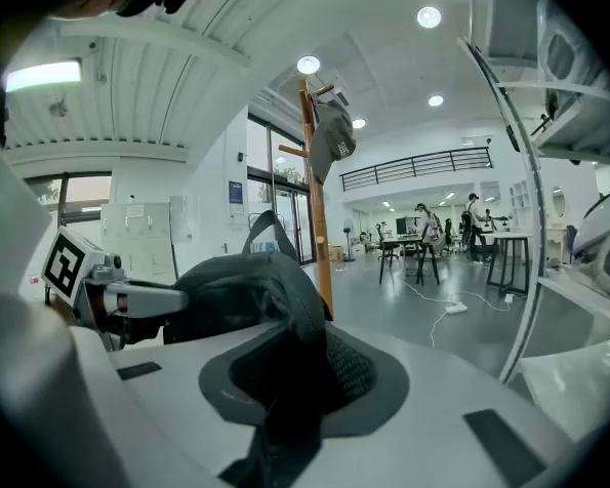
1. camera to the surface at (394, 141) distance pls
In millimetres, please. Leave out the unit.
4745
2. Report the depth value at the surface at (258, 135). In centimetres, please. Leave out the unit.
363.0
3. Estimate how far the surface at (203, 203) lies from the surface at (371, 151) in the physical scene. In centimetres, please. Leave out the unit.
606.7
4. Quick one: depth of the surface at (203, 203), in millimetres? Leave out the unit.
2348
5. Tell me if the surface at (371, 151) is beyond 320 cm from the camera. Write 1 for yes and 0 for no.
1
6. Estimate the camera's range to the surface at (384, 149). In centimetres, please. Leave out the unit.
500.8
